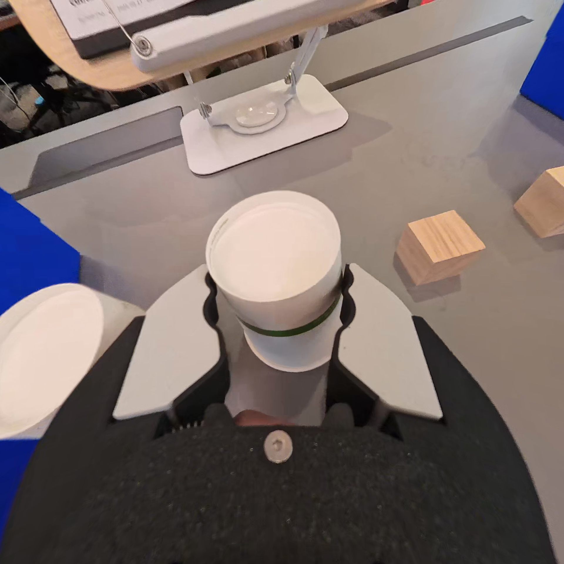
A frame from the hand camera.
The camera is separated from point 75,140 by 16 in.
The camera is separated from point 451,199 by 9 in.
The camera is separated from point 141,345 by 3 in.
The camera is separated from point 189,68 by 8 in.
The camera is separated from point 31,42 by 58 in.
